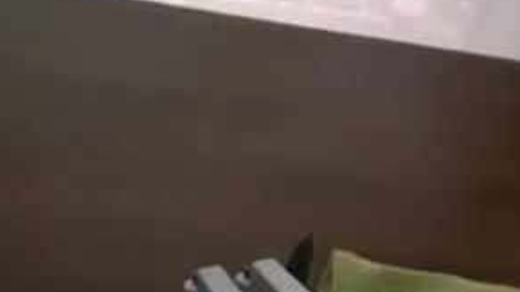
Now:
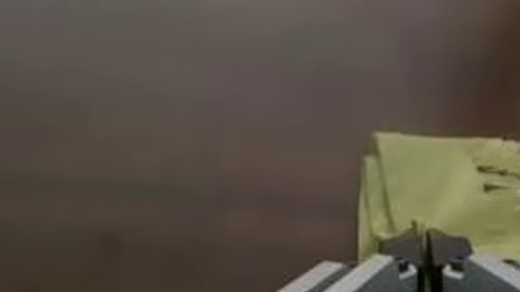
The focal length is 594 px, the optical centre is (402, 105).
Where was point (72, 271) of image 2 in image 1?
out of view
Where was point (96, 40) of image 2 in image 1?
out of view
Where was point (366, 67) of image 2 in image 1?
out of view
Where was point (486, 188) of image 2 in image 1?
out of view
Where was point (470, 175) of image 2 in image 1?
out of view
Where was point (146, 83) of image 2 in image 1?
out of view
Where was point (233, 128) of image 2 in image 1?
out of view
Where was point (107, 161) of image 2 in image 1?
out of view
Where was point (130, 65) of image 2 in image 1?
out of view
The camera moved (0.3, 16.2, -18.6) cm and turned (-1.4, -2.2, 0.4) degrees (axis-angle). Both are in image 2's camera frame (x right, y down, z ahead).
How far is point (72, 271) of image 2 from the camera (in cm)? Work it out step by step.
In image 1: out of view, so can't triangulate
Depth by eye ≈ 25.8 cm
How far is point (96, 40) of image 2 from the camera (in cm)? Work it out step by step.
In image 1: out of view, so can't triangulate
Depth by eye ≈ 37.0 cm
